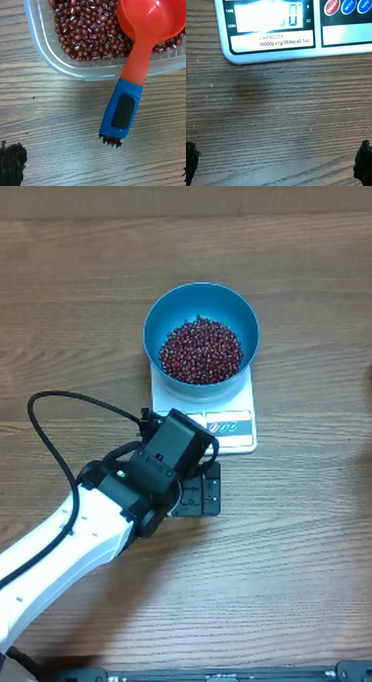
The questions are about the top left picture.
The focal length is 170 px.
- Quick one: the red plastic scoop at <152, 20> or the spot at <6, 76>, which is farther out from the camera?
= spot at <6, 76>
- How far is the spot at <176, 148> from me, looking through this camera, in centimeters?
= 23.7
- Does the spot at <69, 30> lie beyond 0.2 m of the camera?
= No
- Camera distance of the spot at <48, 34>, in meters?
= 0.157
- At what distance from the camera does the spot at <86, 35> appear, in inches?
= 6.6
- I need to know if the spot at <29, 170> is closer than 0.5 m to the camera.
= Yes
